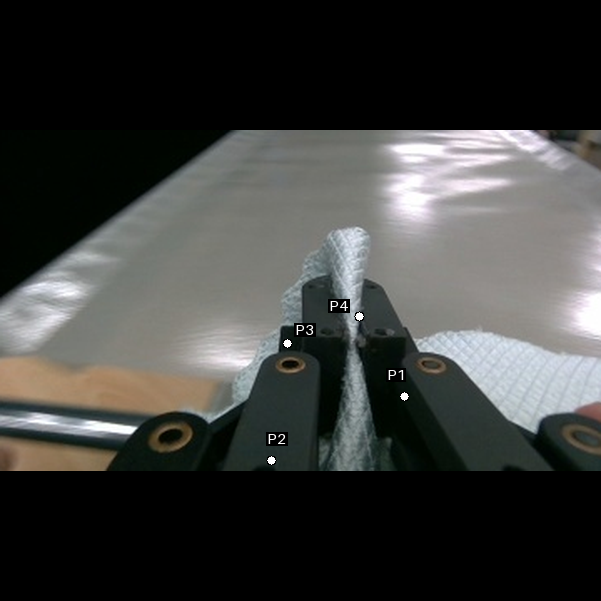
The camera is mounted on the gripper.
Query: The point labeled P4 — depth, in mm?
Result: 87 millimetres
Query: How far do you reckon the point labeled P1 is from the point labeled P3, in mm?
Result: 32 millimetres
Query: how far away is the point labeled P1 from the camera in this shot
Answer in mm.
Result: 68 millimetres
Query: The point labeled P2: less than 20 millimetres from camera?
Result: No
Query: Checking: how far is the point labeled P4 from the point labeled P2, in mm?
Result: 45 millimetres
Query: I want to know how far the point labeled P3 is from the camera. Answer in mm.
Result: 89 millimetres
